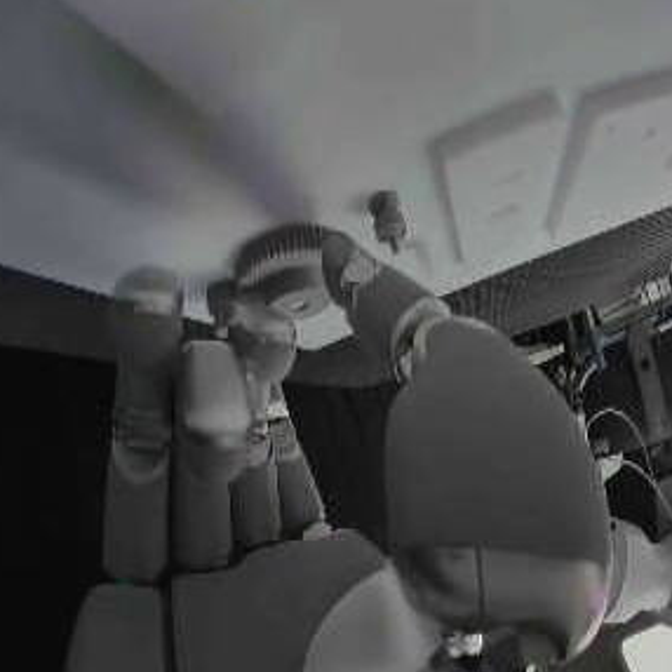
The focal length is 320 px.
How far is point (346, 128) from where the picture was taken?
0.095m

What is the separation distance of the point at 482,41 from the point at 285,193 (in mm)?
80

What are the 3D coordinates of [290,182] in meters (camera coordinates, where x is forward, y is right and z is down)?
(0.112, -0.017, -0.046)

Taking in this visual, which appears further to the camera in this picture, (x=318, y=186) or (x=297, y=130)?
(x=318, y=186)

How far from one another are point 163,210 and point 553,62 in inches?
5.58

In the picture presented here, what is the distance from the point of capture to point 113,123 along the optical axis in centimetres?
6.8

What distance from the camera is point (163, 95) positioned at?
67 millimetres

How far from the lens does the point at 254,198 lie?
0.375ft

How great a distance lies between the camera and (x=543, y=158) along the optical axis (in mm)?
113

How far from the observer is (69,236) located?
9.6cm

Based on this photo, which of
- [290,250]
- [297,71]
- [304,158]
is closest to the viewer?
[297,71]

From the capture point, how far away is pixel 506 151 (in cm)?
10.6

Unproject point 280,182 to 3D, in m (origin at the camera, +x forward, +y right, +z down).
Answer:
(0.111, -0.020, -0.046)

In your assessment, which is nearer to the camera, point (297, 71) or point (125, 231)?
point (297, 71)

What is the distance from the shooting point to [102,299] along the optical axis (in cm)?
14.5

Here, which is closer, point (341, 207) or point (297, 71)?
point (297, 71)

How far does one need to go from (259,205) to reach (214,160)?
0.028 meters

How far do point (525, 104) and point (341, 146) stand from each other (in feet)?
0.224

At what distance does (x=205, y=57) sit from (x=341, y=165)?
0.060 meters

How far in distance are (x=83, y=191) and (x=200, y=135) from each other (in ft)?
0.150

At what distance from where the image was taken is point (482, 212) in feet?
0.481

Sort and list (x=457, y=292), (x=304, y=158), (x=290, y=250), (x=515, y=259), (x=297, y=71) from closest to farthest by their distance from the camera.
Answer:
(x=297, y=71), (x=304, y=158), (x=290, y=250), (x=515, y=259), (x=457, y=292)

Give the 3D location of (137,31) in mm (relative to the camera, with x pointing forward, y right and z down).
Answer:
(44, -38, -48)
